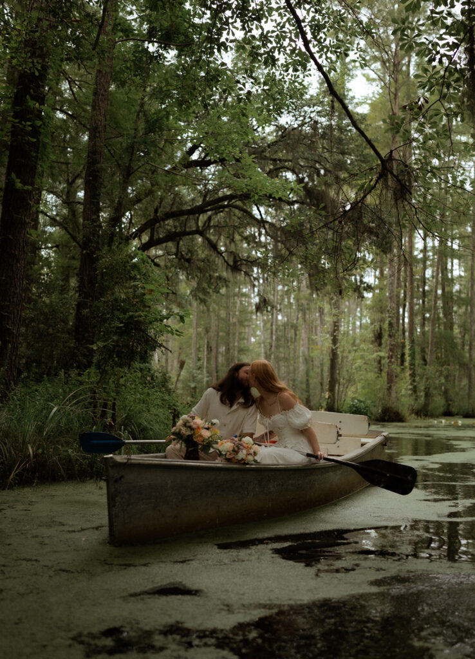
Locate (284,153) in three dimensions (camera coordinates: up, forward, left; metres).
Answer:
(3.76, 13.05, -1.00)

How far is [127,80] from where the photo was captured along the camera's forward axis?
10750 mm

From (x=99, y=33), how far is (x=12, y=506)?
430 cm

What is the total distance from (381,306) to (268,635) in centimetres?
2115

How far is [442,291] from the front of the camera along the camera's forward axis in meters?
28.7

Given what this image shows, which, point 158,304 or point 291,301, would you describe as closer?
point 158,304

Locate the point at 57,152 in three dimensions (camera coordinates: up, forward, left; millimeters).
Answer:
(3421, 11781, 3471)

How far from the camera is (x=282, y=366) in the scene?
41906mm

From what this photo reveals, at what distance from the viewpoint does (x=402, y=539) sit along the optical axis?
420 centimetres

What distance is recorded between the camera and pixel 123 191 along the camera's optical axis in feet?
32.7

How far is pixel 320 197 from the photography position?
1286 cm

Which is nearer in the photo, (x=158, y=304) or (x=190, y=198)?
(x=158, y=304)

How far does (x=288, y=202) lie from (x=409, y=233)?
423 inches

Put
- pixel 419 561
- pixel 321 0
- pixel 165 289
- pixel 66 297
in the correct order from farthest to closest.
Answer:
pixel 66 297
pixel 165 289
pixel 321 0
pixel 419 561

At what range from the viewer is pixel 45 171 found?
10117 millimetres

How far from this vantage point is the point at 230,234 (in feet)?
46.2

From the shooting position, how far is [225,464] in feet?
13.9

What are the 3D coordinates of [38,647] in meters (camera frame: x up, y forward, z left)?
(-1.19, 2.29, 0.74)

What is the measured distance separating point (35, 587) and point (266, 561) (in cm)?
129

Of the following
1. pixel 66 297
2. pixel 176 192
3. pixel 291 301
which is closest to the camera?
pixel 66 297

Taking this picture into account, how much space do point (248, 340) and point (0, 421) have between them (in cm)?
3386

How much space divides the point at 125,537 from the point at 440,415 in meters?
19.8
